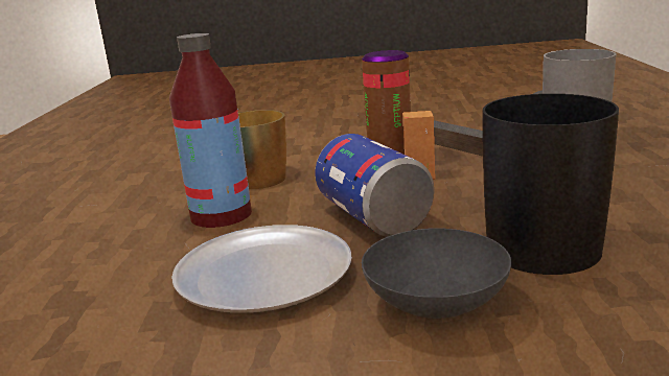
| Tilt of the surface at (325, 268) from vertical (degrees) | 88 |
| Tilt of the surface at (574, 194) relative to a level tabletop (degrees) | 88 |
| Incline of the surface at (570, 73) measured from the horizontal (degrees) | 90 |
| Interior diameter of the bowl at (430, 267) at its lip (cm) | 10.4 |
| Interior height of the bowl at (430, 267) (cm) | 3.1 |
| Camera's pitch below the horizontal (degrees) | 21 |
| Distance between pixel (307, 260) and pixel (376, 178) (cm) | 9.2 |
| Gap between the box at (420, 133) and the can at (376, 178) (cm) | 4.5 |
